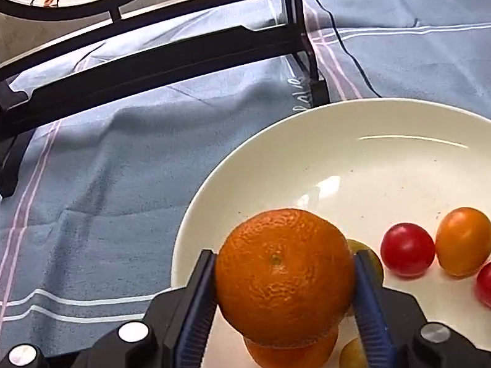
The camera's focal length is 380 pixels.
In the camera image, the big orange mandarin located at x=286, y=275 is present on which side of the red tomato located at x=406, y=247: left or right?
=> Left
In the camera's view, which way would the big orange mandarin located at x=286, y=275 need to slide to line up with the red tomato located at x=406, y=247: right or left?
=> Right
